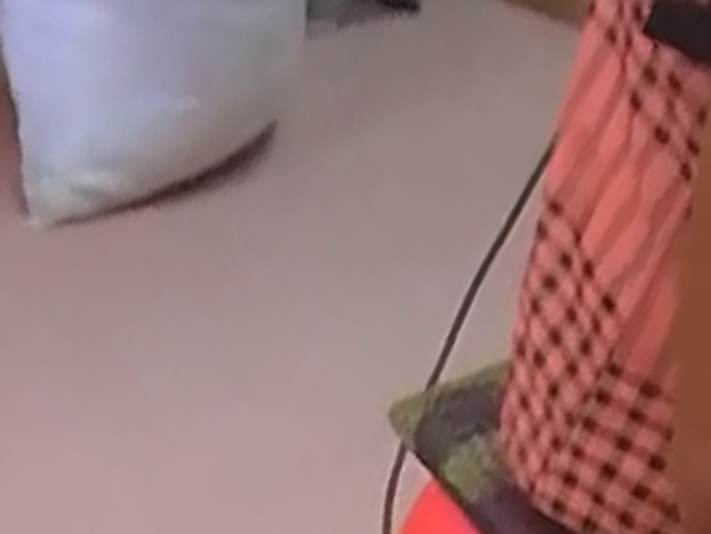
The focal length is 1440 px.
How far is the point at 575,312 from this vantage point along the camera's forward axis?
73.5 cm

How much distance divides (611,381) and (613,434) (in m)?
0.025

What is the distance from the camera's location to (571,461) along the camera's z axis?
73.2 centimetres

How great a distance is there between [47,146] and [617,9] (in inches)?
52.51

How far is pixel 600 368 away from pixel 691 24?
0.195 meters

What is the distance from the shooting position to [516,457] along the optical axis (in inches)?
30.96

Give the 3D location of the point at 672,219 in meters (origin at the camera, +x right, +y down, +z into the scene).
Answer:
(0.145, -0.022, 0.667)

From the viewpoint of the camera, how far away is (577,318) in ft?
2.410

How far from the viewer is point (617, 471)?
2.333 ft

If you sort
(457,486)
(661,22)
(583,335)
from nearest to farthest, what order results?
(661,22)
(583,335)
(457,486)

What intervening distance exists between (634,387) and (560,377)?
5.3cm

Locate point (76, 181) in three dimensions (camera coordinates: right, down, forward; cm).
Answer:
(-37.6, -11.5, 192.3)

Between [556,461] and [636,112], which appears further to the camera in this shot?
[556,461]

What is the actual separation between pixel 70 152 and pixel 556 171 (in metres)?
1.287

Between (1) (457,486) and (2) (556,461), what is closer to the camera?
(2) (556,461)

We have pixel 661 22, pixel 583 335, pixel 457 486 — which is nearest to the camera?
pixel 661 22

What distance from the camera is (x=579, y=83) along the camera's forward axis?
2.361ft

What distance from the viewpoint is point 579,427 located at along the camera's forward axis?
28.53 inches

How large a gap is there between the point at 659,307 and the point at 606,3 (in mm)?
149

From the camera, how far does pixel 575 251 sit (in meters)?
0.724

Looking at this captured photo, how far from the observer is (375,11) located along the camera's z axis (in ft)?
7.884

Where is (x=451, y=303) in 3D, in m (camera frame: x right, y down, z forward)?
(0.139, 0.053, 2.103)
